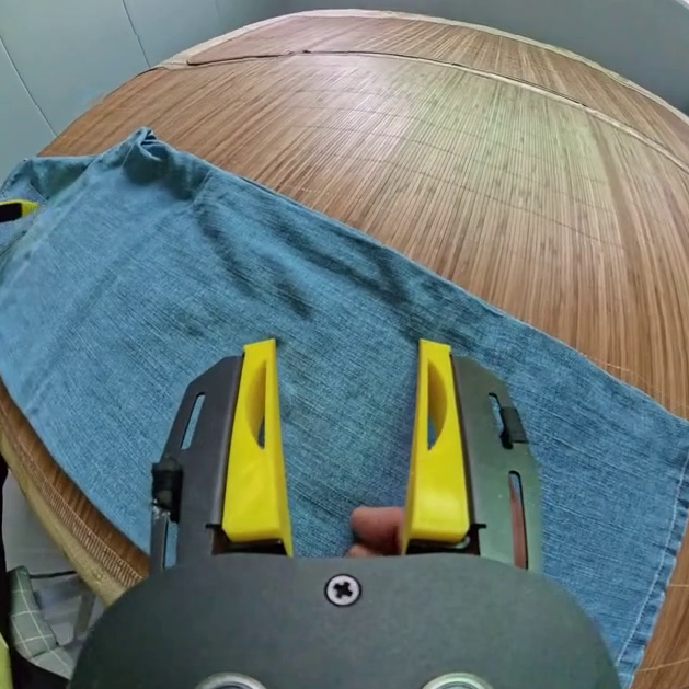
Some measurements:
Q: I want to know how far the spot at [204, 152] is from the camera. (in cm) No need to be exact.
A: 30 centimeters
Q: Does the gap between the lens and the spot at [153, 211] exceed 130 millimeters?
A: yes
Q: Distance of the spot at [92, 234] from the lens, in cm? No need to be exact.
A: 26 centimeters
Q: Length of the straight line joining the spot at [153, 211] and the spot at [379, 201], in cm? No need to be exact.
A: 22 centimeters
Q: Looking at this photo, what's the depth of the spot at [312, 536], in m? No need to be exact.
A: 0.14 meters
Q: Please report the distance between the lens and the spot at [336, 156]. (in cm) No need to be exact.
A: 27 centimeters
